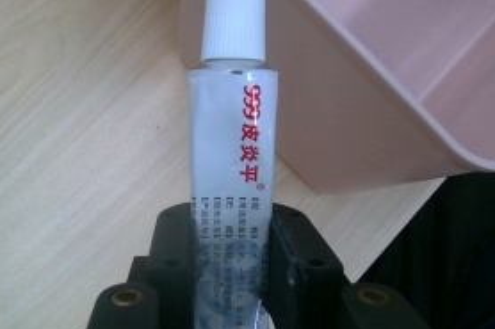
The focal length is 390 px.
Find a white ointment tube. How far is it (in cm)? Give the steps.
Pixel: (234, 176)
Edge pixels: (191, 210), (271, 213)
Size in pixels = sqrt((271 - 191)^2 + (213 - 210)^2) = 80 px
Real size ≈ 2.0 cm
Distance = focal length * real size / size in pixels = 390 * 2.0 / 80 = 9.8 cm
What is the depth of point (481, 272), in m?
0.32
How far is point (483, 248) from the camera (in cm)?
32.2
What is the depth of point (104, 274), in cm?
23.5
